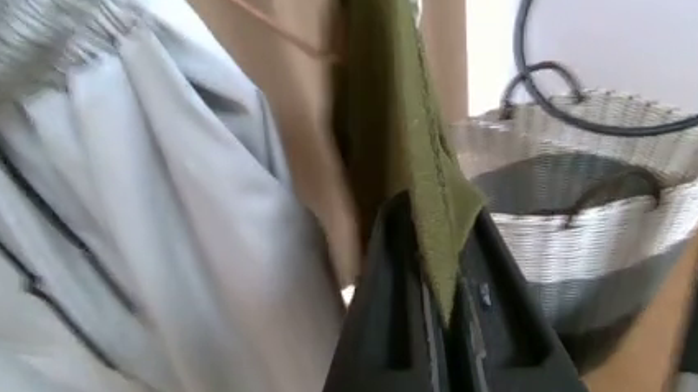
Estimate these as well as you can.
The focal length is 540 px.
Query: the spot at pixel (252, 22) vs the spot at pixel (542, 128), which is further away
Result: spot at pixel (542, 128)
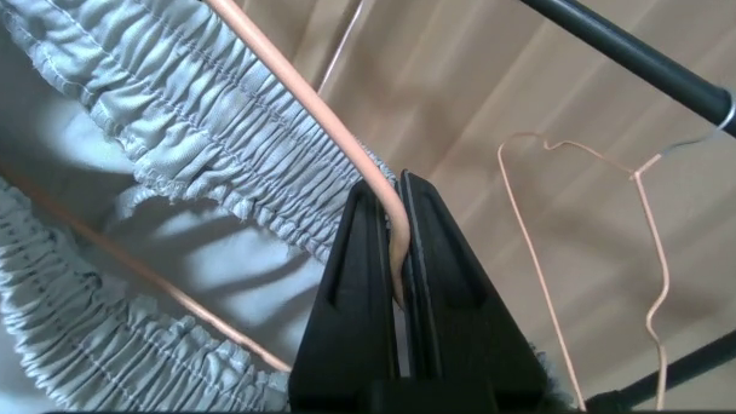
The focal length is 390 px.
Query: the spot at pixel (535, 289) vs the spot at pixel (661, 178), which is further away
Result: spot at pixel (535, 289)
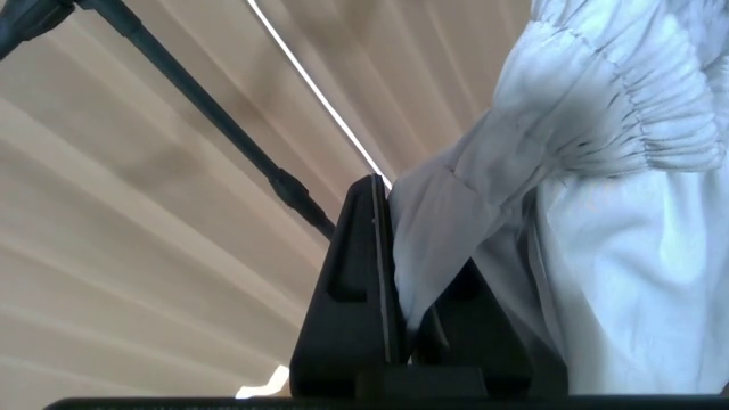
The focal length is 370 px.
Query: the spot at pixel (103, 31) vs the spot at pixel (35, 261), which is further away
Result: spot at pixel (35, 261)
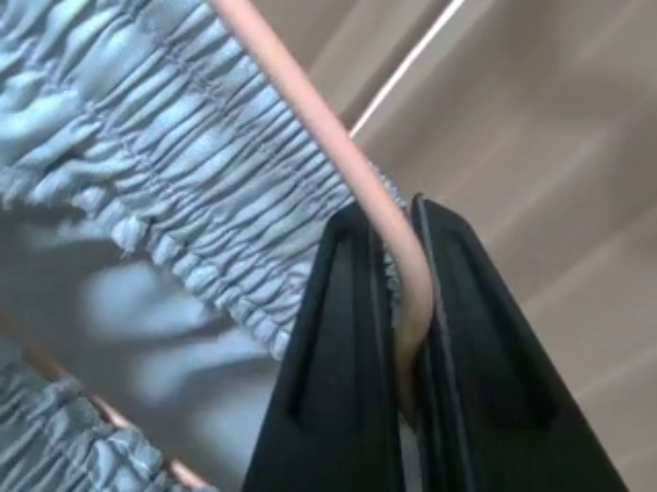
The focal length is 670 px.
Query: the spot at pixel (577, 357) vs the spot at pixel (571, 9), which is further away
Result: spot at pixel (577, 357)
